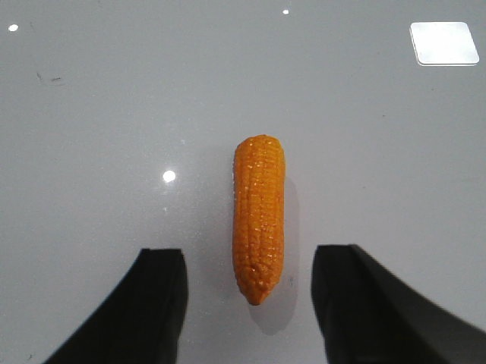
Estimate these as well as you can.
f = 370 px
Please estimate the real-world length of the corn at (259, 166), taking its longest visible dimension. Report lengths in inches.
5.3 in
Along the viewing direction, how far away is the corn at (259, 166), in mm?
296 mm
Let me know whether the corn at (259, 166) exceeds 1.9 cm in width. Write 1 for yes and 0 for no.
1
